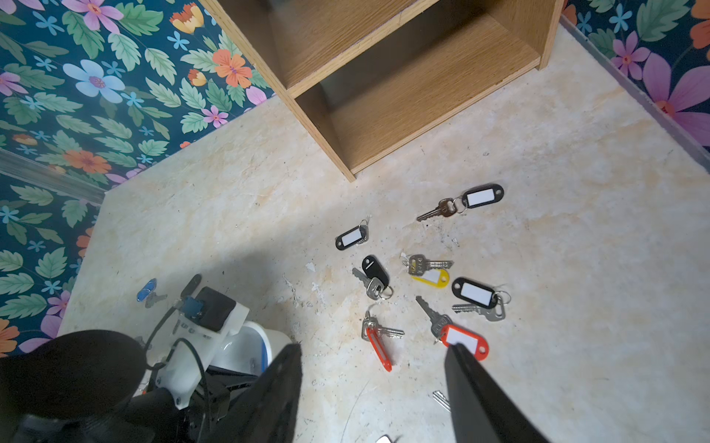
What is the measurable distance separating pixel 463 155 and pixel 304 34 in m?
0.24

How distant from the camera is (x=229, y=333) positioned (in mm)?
251

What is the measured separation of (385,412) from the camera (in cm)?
26.8

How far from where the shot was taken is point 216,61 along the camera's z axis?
512 millimetres

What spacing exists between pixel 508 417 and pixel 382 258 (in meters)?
0.27

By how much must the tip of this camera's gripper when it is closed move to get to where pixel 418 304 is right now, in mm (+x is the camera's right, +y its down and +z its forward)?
(62, 47, 200)

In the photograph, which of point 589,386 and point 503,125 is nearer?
point 589,386

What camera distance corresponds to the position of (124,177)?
0.70 meters

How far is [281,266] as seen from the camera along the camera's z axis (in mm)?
389

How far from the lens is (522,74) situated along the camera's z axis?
0.35m

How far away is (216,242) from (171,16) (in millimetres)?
388

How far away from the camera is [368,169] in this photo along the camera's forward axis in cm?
39.5

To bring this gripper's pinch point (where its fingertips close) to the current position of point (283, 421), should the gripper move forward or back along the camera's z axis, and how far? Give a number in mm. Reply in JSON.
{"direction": "back", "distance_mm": 19}

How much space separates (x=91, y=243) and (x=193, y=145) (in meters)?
0.36

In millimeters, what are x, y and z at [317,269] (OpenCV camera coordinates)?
(-70, 72, 364)

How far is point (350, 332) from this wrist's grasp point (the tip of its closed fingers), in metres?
0.23

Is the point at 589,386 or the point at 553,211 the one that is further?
the point at 553,211

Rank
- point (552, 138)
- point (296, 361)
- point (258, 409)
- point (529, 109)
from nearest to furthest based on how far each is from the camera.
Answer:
point (258, 409), point (296, 361), point (552, 138), point (529, 109)

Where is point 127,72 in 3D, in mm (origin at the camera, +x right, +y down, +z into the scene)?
(-485, -271, 502)

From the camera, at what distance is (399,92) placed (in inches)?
16.33

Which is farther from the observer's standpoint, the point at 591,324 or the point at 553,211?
the point at 553,211

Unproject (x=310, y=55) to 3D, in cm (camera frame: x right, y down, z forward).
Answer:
(-5.7, -15.4, 25.3)

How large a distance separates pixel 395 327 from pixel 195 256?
0.41 m

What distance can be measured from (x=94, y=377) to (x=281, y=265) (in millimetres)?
246

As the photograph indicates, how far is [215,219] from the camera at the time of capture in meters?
0.49

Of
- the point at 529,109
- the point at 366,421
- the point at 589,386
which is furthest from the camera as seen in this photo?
the point at 529,109

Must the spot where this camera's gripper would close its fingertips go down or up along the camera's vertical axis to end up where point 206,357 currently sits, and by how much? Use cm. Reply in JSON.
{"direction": "down", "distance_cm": 7.4}
